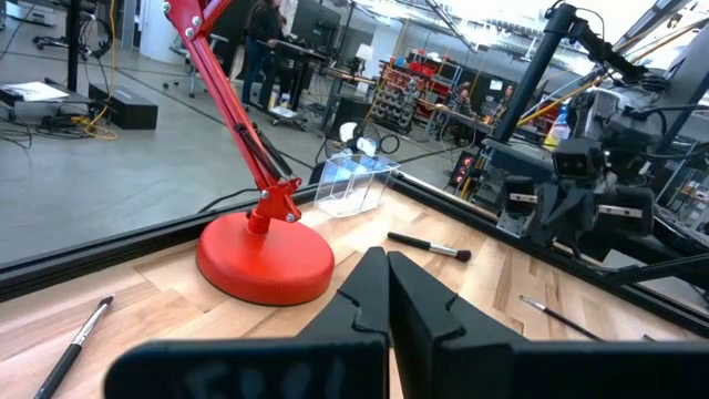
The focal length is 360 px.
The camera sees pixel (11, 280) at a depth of 0.8 ft.
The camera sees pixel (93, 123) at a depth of 7.8 ft.
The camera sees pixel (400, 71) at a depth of 12.6 ft.
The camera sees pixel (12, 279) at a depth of 0.8 ft.
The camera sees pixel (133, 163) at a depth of 6.9 ft.
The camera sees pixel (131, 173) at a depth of 6.6 ft.
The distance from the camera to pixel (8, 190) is 5.2 ft.
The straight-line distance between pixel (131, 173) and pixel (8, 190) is 1.7 ft.
